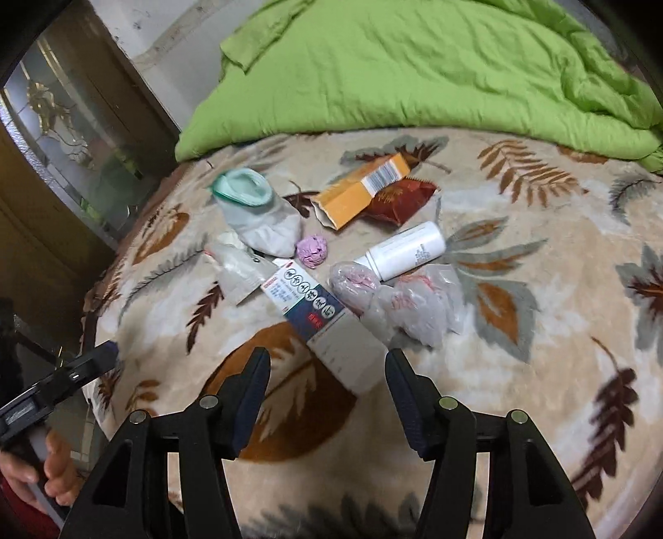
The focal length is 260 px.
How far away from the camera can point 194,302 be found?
26.1 cm

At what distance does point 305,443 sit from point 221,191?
21.3 centimetres

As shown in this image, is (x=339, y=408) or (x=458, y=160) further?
(x=458, y=160)

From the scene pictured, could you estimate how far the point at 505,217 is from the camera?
0.623 ft

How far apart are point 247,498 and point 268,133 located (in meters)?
0.547

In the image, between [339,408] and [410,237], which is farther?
[410,237]

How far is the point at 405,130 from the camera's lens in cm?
32.4

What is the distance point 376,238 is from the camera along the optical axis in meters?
0.231

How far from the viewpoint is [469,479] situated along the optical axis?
4.2cm

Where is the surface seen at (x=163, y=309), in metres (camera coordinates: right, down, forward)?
(-0.210, 0.030, 0.279)

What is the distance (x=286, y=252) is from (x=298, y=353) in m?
0.095

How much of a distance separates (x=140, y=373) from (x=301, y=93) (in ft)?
1.653

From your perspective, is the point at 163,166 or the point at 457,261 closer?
the point at 457,261

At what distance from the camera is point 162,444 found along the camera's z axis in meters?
0.059

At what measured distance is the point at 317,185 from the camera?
306mm

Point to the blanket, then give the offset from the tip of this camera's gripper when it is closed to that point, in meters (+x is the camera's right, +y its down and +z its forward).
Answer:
(518, 365), offset (0.125, 0.016, -0.001)

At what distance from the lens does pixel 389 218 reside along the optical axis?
0.208 metres

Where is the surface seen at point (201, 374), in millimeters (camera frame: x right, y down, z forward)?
(-117, 82, 206)
